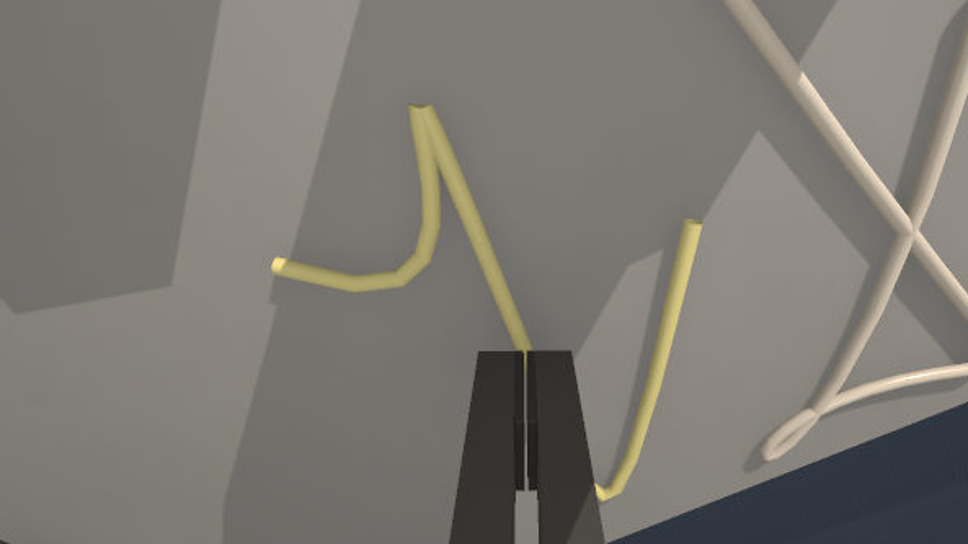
For the TCP to aim directly at the point at (702, 405), the required in-plane correction is six centimetres right and two centimetres down.
To aim the arm at the point at (30, 291), jog it fourteen centimetres left and two centimetres up.
Relative to where the jaws point in the wrist view, the point at (727, 218) is four centimetres up.
The remaining forward travel before the fingers are even with the point at (30, 291) is one centimetre.
The point at (727, 218) is at a depth of eleven centimetres.
